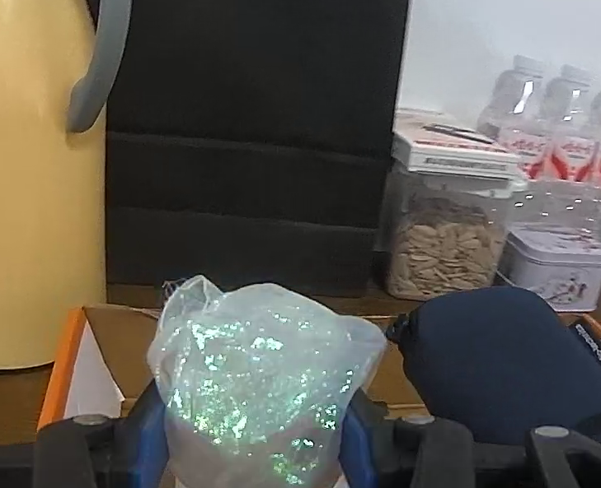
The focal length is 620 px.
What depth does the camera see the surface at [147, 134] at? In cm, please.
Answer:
47.8 centimetres.
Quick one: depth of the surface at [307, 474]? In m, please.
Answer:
0.132 metres.
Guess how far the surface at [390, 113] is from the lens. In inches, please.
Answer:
19.1 inches.
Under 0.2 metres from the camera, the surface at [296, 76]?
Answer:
No.
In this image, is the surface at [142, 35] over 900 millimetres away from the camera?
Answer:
No.
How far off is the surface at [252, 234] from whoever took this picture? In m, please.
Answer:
0.513 metres.
